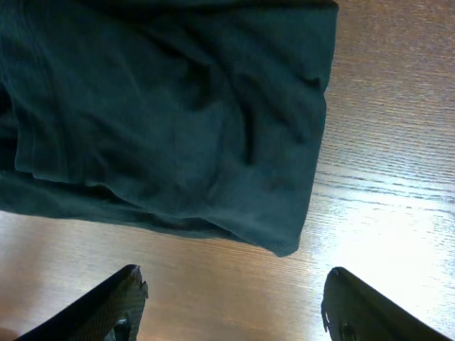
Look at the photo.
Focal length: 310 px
Q1. How far laterally do the gripper fingers have to travel to be aligned with the black garment near (129, 110), in centimetres? Roughly is fine. Don't use digits.
A1. left by eight centimetres

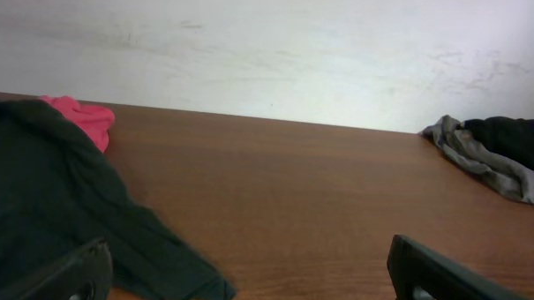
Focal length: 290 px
Q2. How far laterally do the gripper fingers have to travel to be aligned with the black garment near (50, 201), in centimetres? Roughly is fine. Don't use digits.
A2. left by twenty-one centimetres

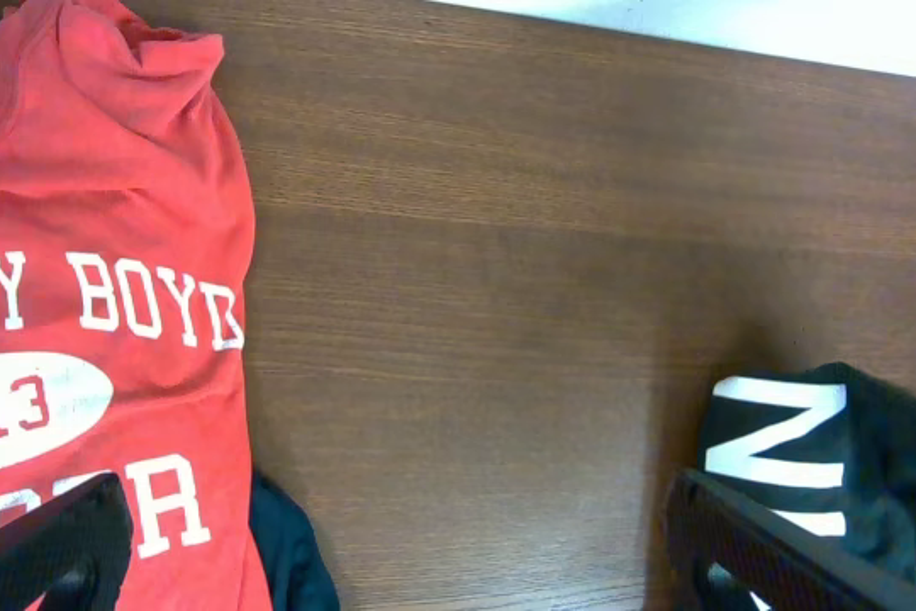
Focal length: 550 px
Q3. How far laterally do the gripper fingers have to travel to be aligned with the black garment near (823, 418), in centimetres? Roughly is fine. Don't use digits.
A3. right by twenty-six centimetres

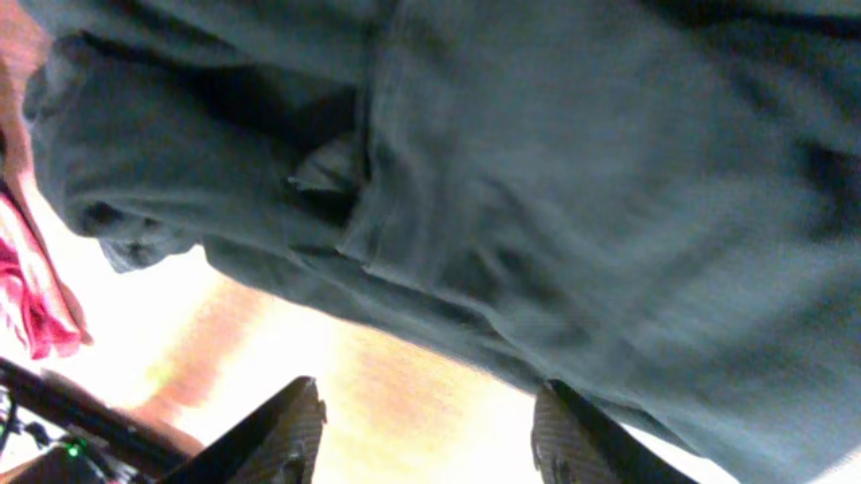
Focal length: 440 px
Q4. How far laterally do the gripper fingers have to travel to be aligned with the black garment near (575, 221), in centimetres? Roughly is fine. Don't use digits.
A4. right by five centimetres

